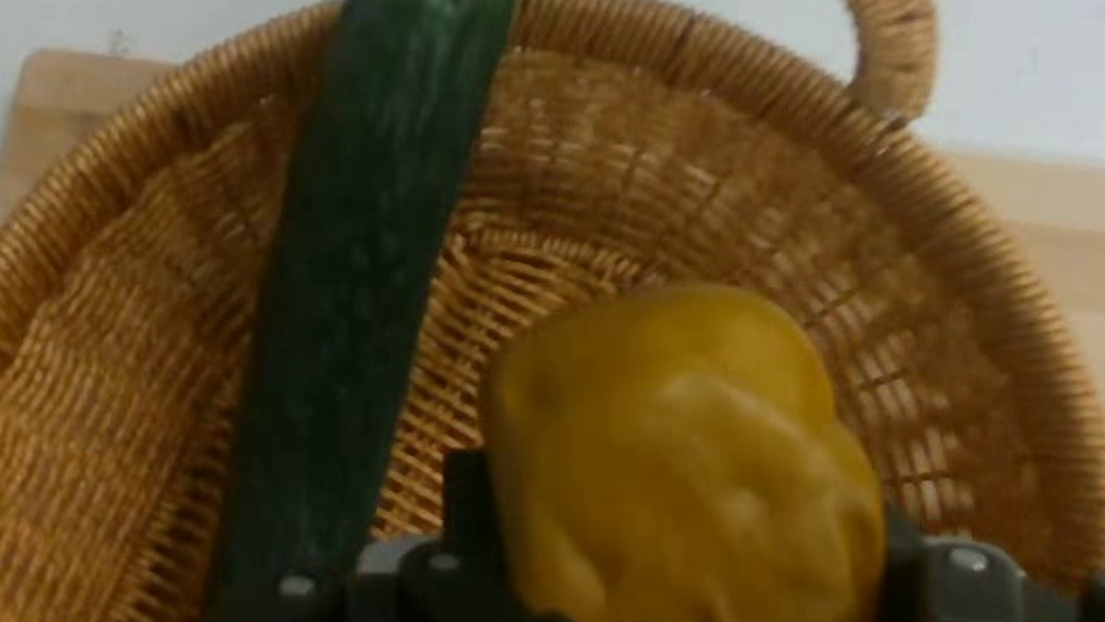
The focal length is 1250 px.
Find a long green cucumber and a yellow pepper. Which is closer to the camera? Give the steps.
Long green cucumber: pixel (419, 38), depth ≈ 25.4 cm
Yellow pepper: pixel (685, 494), depth ≈ 13.8 cm
Comparison: 13.8 < 25.4
Closer: yellow pepper
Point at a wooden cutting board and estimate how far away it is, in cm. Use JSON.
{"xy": [1051, 202], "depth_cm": 36.8}
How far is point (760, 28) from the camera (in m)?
0.384
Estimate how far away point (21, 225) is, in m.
0.305
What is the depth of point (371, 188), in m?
0.254
